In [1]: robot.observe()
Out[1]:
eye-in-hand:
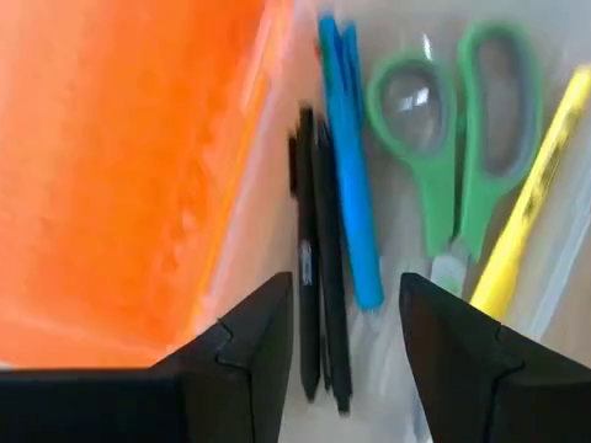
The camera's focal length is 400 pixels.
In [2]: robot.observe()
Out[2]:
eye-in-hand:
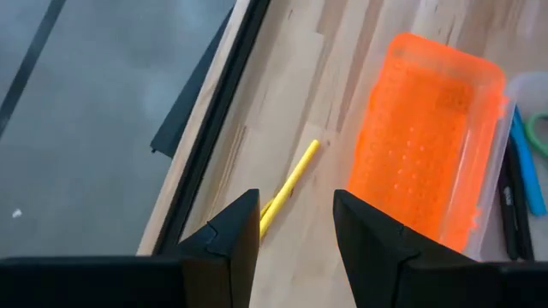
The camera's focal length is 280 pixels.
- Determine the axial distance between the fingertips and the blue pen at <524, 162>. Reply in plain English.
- Along the tool axis, the blue pen at <524, 162> sits beyond the tool tip by 0.188 meters.
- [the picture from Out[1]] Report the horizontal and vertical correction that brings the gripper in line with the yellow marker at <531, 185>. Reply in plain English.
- Along its own axes, the gripper should go toward the yellow marker at <531, 185> by 0.085 meters right and 0.012 meters up.
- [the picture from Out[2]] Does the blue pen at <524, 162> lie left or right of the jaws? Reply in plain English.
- For alignment with the blue pen at <524, 162>, the direction of travel is right.
